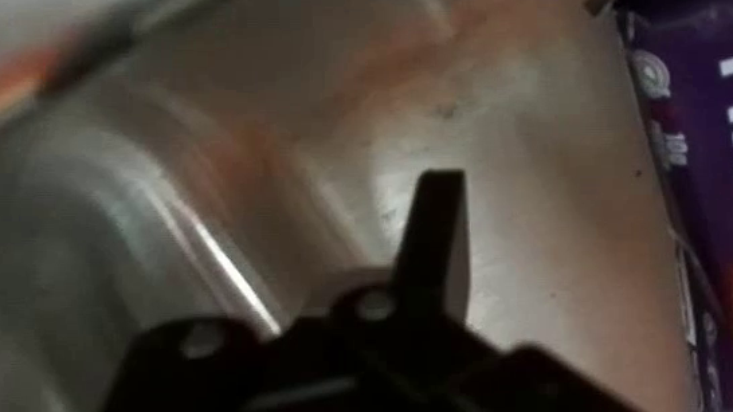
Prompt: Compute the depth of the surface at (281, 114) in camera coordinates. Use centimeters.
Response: 20.3 cm.

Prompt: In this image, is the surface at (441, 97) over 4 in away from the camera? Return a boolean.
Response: True

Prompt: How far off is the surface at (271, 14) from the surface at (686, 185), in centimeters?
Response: 8.7 cm.

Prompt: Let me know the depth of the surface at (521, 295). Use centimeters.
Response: 21.3 cm.

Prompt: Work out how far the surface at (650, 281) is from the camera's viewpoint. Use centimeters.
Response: 20.7 cm.

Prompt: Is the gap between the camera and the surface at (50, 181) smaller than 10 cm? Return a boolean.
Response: False

